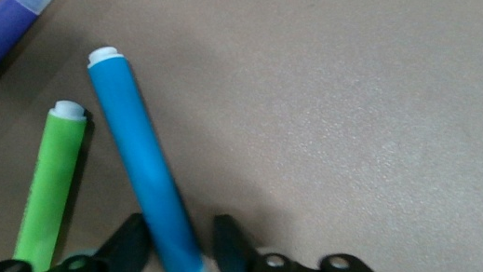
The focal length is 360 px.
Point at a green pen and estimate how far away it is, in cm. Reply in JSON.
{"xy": [54, 181], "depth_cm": 13.6}
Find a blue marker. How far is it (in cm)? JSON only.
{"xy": [142, 162], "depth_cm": 13.6}
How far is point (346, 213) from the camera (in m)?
0.15
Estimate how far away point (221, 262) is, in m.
0.11
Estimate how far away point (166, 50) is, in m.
0.15
